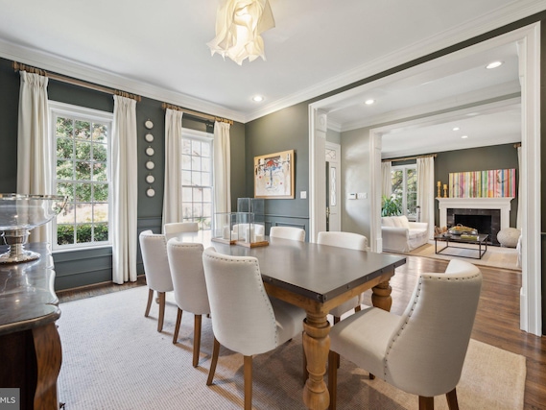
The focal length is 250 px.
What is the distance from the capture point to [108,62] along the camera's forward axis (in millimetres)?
2989

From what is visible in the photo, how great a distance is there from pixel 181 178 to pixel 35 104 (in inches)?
76.4

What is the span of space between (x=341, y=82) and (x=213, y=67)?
1.71 meters

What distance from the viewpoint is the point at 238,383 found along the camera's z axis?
1.64m

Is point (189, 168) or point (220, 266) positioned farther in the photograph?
point (189, 168)

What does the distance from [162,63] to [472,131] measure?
678 cm

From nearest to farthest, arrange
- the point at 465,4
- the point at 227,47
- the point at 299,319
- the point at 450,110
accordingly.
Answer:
the point at 299,319 < the point at 227,47 < the point at 465,4 < the point at 450,110

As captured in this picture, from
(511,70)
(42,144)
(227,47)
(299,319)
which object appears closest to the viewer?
(299,319)

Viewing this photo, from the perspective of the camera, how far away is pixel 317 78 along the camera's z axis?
3531 mm

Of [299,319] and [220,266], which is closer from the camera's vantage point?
[220,266]

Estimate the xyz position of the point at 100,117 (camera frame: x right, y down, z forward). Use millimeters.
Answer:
(-2384, -1198, 3350)

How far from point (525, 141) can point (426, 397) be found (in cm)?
241

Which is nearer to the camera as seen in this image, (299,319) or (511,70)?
(299,319)

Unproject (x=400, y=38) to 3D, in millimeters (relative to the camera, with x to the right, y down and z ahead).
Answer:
(1313, -1724, 2709)

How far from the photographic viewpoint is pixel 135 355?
1890 mm

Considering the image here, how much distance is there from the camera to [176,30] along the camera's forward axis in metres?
2.44

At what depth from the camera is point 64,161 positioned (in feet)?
10.3

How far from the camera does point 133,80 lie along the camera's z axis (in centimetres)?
344

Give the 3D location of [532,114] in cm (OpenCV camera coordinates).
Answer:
(220, -77, 229)

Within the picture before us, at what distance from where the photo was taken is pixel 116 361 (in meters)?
1.81

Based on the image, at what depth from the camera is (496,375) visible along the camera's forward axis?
5.87ft

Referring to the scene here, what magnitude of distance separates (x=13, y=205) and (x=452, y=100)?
539 centimetres

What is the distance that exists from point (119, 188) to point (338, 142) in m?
4.43
